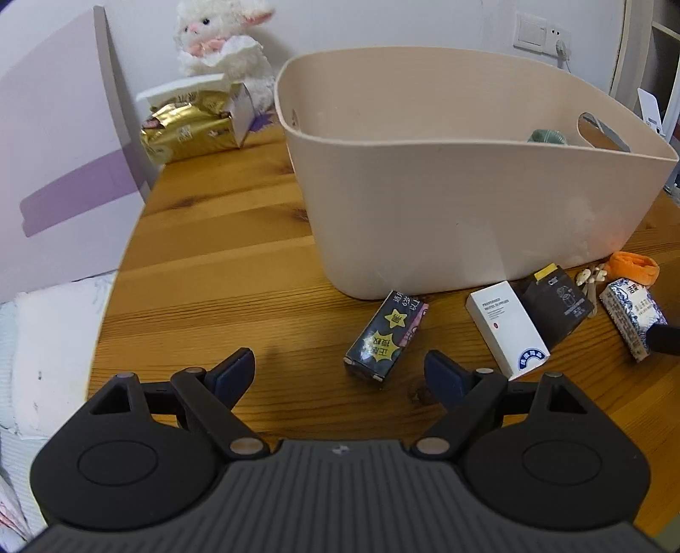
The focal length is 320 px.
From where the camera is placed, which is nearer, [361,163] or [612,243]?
[361,163]

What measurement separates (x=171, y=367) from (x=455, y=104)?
35.1 cm

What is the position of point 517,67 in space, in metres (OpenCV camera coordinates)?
(0.189, -0.225, 0.247)

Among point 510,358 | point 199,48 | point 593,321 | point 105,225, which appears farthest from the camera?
point 105,225

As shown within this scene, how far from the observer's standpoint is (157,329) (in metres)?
0.21

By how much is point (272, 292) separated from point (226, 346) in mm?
51

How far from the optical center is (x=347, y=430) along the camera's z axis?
159 mm

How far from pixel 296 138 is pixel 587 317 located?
9.08 inches

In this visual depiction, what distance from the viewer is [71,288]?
0.58m

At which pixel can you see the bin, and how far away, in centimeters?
[446, 178], 12.2 centimeters

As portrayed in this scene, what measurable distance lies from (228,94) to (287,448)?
1.359ft

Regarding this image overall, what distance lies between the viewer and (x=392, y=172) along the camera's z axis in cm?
11.9

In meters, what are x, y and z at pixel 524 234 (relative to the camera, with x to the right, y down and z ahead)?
(0.103, -0.024, 0.157)

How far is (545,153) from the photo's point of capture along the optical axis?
11.0 cm

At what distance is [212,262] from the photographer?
24.5 cm

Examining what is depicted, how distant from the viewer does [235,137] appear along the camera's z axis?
1.165 ft

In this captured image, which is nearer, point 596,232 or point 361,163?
point 361,163

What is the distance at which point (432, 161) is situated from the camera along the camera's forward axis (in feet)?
0.38
